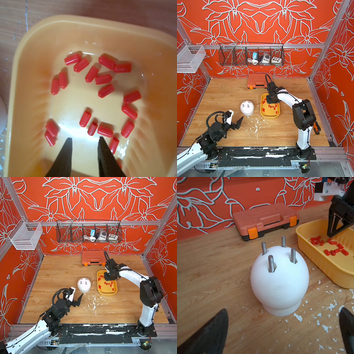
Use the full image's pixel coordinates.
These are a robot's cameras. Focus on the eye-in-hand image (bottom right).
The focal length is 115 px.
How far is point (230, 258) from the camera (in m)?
0.38
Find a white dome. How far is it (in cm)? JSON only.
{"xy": [278, 277], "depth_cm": 18.1}
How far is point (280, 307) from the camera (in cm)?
19.8
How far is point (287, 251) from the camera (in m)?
0.21
